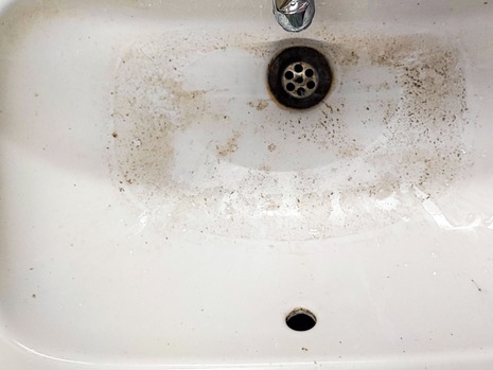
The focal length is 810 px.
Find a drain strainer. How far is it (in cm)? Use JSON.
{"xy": [299, 77], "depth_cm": 68.0}
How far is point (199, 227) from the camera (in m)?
0.664
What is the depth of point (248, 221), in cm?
67.0
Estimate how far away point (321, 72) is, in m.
0.683
